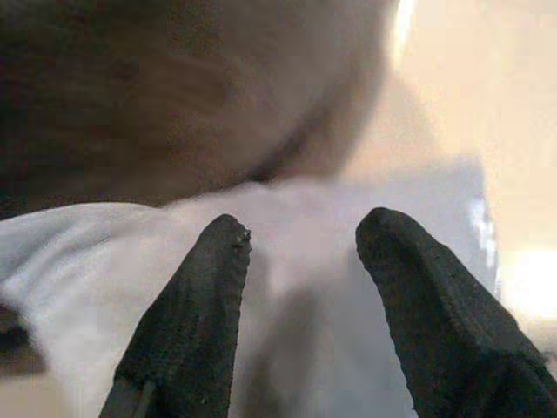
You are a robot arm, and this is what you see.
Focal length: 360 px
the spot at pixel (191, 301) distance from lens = 6.8 cm
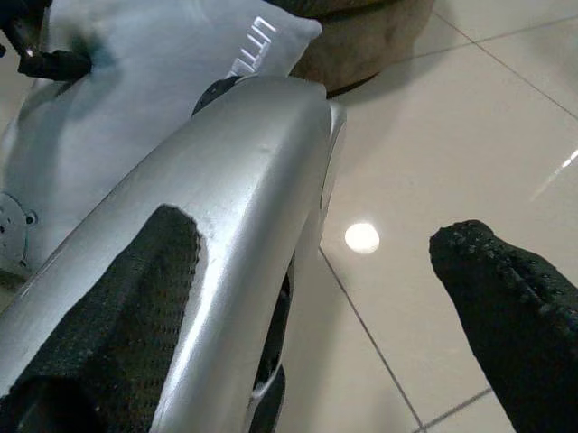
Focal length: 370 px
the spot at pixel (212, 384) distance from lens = 9.5 cm
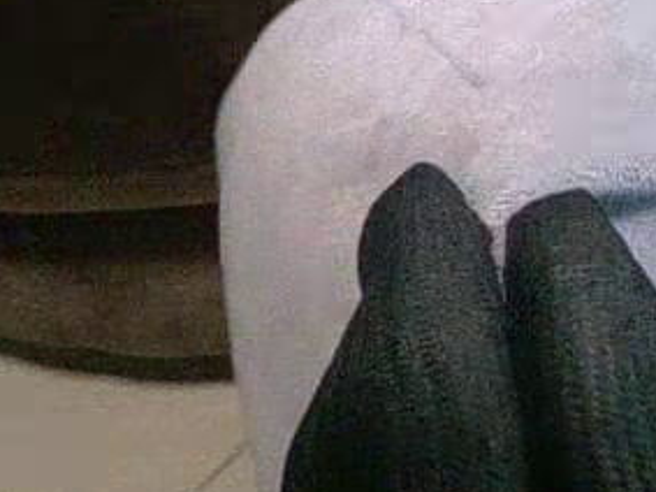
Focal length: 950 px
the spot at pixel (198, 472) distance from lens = 54.0 cm
